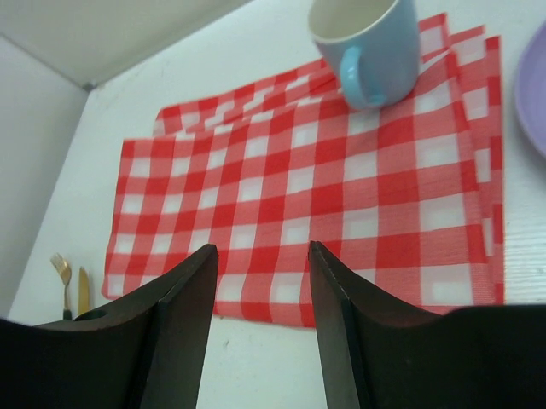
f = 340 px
**Question:** Starting at the middle of the photo, does the path to the pale lilac plate at (530, 89) head towards or away from the left border?
**Answer:** away from

**Question:** Does a leftward nudge carry the pale lilac plate at (530, 89) toward the centre or away from the centre of the image?
**Answer:** toward the centre

**Question:** If you covered the right half of this photo with your hand, would most of the light blue mug still be visible?
**Answer:** no

